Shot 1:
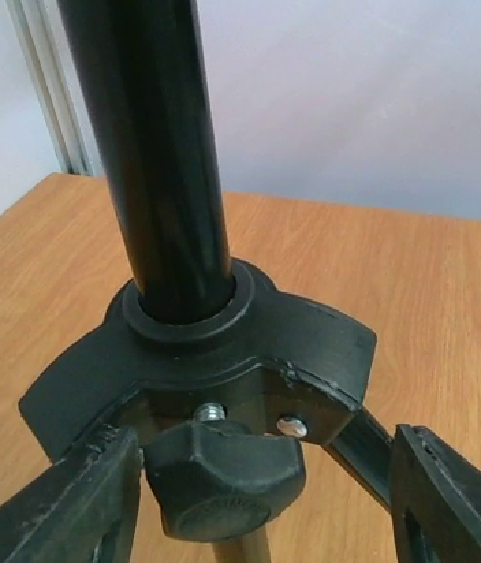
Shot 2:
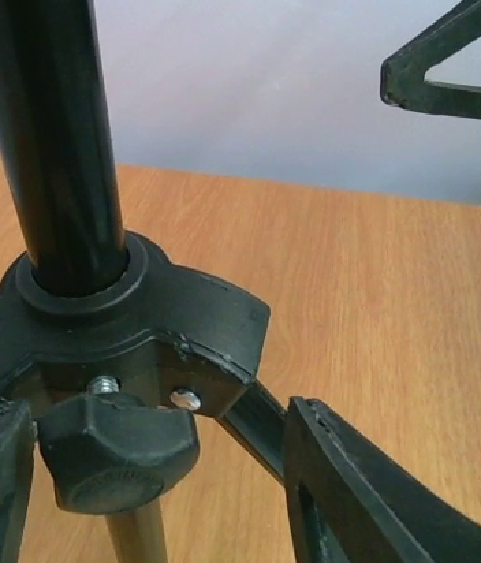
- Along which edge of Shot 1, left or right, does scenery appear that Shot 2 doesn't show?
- left
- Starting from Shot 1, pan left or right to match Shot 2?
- right
